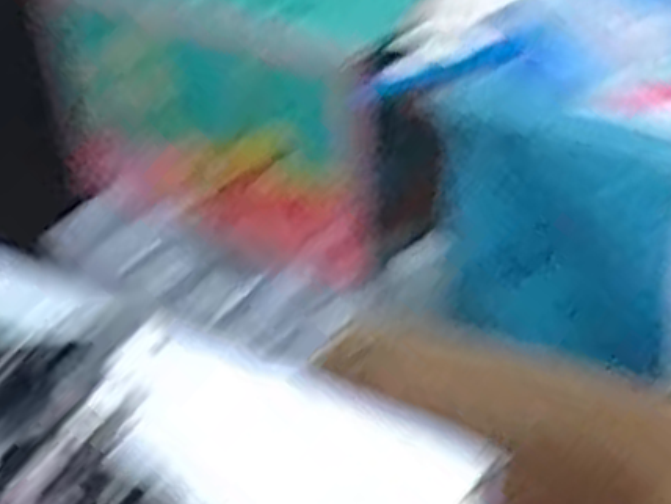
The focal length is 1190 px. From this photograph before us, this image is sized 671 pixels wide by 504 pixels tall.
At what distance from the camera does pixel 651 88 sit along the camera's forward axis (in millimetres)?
736

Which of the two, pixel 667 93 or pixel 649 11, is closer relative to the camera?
pixel 667 93

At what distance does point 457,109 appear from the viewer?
75.8 centimetres

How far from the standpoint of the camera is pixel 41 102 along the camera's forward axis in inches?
43.19

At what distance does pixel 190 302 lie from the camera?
1107 millimetres

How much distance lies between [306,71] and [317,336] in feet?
0.82

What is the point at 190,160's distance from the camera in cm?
107.3

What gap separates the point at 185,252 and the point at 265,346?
0.12m

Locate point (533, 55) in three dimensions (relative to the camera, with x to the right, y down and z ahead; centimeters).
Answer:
(12.6, -12.5, 76.3)

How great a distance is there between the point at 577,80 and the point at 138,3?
42.2 cm

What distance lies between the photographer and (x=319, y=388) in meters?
0.59

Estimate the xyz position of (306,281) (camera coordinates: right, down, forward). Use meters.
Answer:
(-0.026, 0.026, 1.059)

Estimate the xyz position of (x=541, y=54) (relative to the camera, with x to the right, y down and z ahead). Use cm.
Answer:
(13.1, -12.6, 76.4)

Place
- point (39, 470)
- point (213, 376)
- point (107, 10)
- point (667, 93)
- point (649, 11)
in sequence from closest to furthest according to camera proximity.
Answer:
point (39, 470) → point (213, 376) → point (667, 93) → point (649, 11) → point (107, 10)

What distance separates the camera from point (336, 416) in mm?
575

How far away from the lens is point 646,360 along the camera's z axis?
0.80 metres

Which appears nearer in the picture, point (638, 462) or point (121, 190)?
point (638, 462)

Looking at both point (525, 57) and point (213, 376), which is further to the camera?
point (525, 57)

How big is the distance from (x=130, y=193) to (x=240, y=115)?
0.508 feet

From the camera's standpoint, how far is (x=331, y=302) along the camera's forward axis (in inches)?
41.48

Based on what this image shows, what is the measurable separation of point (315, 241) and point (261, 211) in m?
0.06

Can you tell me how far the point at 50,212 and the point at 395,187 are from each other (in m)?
0.36

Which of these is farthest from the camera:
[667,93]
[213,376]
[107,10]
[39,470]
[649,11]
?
[107,10]
